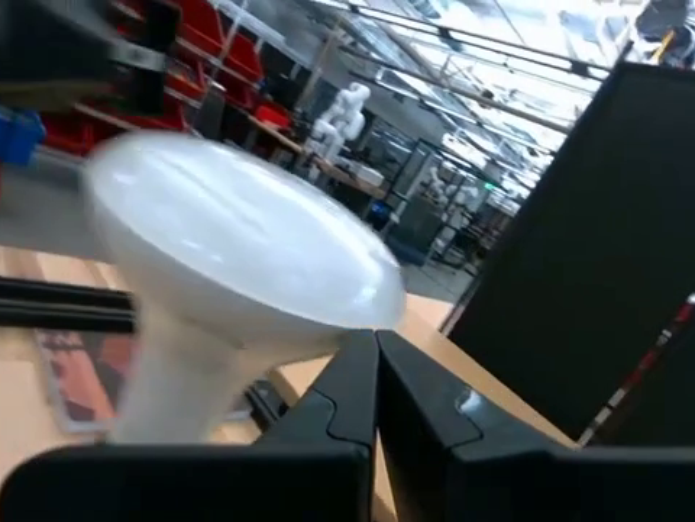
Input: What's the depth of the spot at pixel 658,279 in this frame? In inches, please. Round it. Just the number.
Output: 41
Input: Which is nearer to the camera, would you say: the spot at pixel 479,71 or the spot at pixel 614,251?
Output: spot at pixel 614,251
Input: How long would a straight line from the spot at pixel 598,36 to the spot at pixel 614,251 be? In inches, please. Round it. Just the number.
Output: 129
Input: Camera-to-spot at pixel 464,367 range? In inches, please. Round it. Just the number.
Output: 45
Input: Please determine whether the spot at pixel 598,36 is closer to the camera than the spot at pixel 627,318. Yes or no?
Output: No.
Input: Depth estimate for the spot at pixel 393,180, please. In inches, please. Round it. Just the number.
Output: 206
